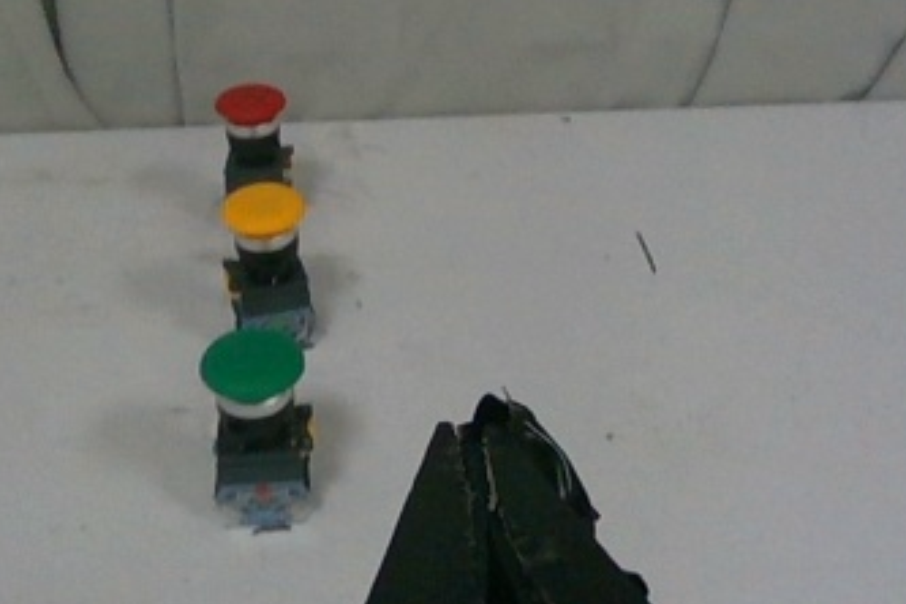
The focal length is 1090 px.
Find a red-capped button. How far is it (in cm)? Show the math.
Location: (248, 104)
Edges: (216, 106), (284, 106)
Size in the image = 284 - 216 = 68 px
True size ≈ 3.7 cm
Distance = focal length × true size / size in the image = 1090 × 3.7 / 68 = 59.3 cm
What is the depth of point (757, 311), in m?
0.542
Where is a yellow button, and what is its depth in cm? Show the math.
Location: (262, 208)
Edges: (224, 210), (303, 210)
Size in the image = 303 - 224 = 79 px
True size ≈ 3.6 cm
Distance = focal length × true size / size in the image = 1090 × 3.6 / 79 = 49.7 cm
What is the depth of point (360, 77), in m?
0.697
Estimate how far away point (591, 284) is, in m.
0.566
